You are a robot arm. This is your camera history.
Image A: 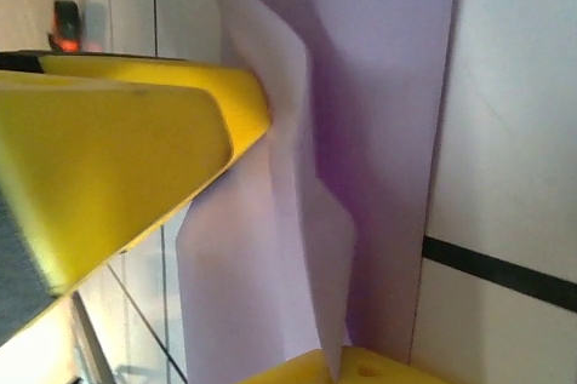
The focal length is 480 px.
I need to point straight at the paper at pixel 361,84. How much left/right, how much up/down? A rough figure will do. 1 centimetre to the right and 5 centimetres up
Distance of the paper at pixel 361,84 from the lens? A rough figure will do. Approx. 9 centimetres
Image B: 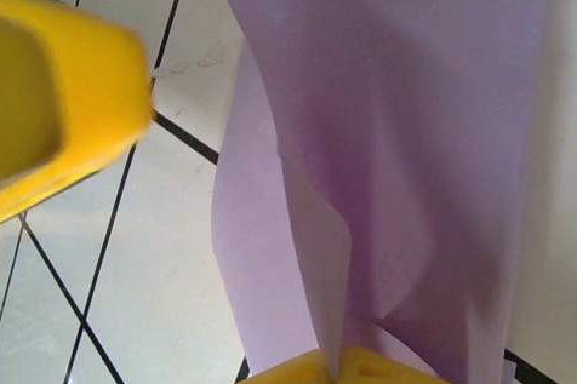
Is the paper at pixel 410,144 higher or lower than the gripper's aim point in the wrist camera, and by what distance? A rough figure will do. 3 centimetres up
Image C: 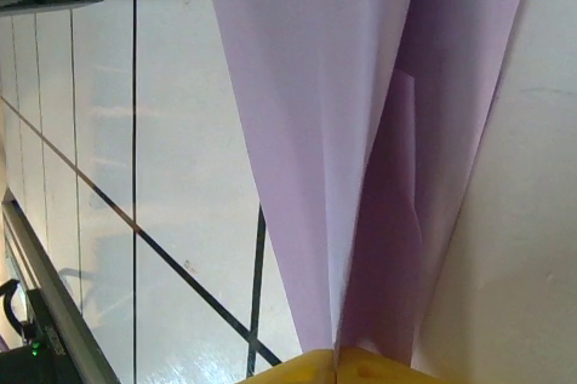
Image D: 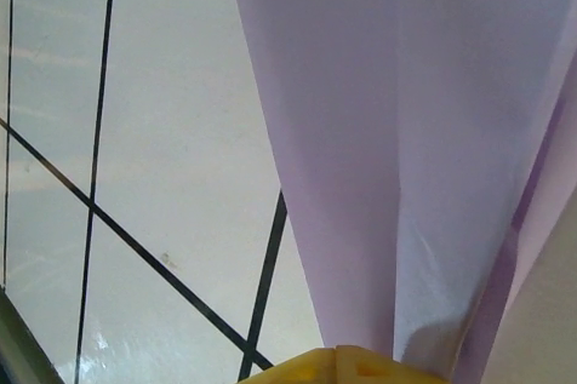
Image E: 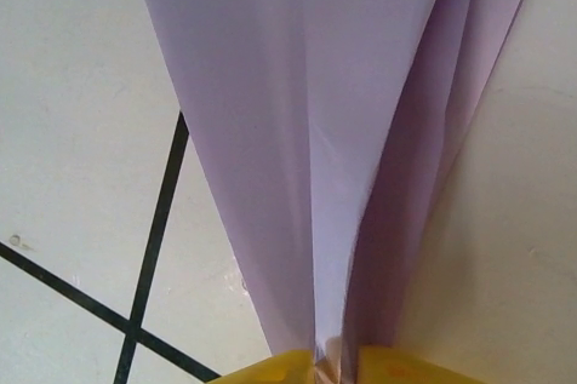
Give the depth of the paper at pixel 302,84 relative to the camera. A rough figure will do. Approx. 9 centimetres
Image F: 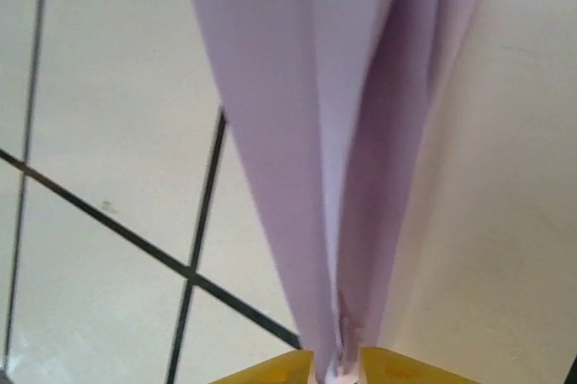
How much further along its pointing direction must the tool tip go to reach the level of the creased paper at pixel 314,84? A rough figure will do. Approx. 4 centimetres
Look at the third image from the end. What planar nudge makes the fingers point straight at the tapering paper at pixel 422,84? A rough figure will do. 2 centimetres to the right and 5 centimetres up
